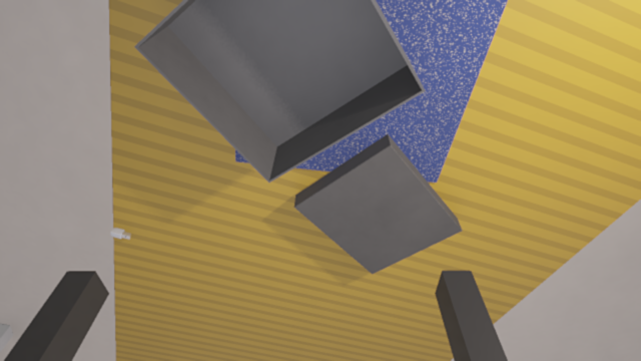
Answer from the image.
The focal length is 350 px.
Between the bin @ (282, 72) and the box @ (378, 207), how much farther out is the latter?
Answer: 8.7cm
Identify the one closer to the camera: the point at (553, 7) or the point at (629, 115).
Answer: the point at (553, 7)
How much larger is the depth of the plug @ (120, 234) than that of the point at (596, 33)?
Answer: 19.3cm
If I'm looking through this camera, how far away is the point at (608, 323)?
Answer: 193.1cm
